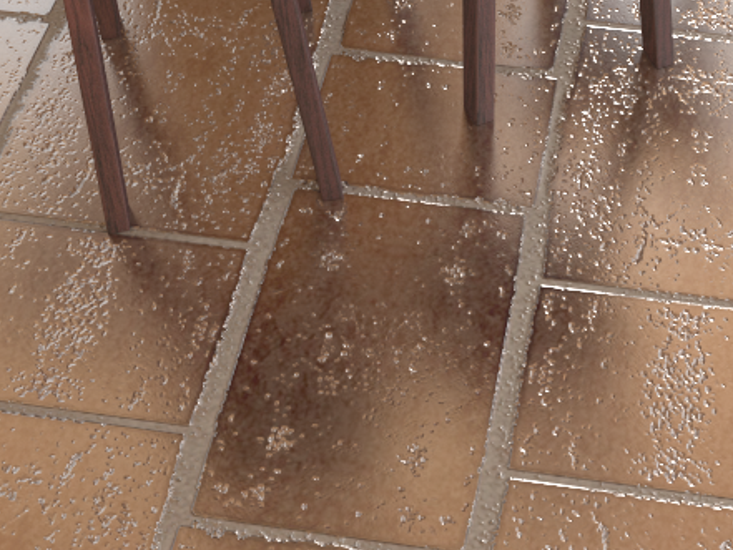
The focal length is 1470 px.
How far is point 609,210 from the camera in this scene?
2.09 m

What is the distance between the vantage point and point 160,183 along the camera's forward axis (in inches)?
86.1

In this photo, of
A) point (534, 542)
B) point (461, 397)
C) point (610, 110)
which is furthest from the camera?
point (610, 110)

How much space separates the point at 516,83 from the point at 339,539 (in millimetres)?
793

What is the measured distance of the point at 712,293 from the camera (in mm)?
1993

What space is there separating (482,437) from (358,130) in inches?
22.1

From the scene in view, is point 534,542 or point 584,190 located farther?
point 584,190

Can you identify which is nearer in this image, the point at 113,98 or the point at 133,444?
the point at 133,444

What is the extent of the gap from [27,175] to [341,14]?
0.55 metres

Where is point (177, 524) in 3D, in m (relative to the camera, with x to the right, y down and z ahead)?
(-0.23, 0.30, 1.86)

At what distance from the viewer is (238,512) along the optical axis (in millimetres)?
1859

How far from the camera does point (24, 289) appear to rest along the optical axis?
6.86 ft

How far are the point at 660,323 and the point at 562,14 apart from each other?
614 millimetres

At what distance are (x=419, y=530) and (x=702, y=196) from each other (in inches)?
25.8

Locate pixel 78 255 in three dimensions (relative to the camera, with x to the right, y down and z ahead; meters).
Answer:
(-0.40, -0.03, 2.12)

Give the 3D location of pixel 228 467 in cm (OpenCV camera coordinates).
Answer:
(-17, 24, 190)

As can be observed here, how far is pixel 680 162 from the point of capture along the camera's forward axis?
2135mm

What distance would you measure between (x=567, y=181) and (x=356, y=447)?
0.52 m

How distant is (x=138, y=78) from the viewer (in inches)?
91.2

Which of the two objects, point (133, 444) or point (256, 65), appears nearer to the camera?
point (133, 444)

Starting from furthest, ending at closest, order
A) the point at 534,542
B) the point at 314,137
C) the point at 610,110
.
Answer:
1. the point at 610,110
2. the point at 314,137
3. the point at 534,542

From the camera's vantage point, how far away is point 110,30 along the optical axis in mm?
2357

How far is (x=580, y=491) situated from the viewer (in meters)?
1.83
